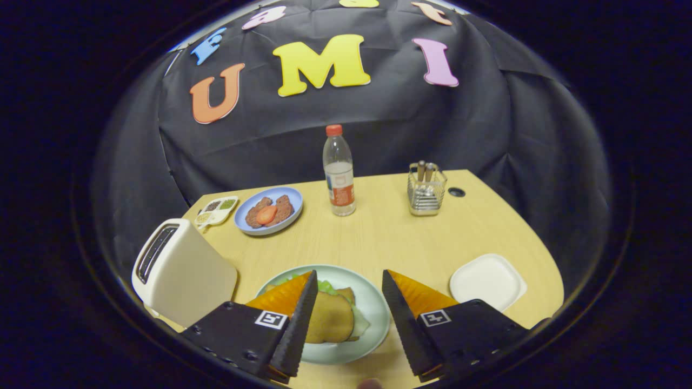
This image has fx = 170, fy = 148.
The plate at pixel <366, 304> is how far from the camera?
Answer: 20.6 cm from the camera.
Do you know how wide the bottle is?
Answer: That'd be about 5.8 cm.
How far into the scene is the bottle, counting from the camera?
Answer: It's roughly 35.2 cm from the lens.
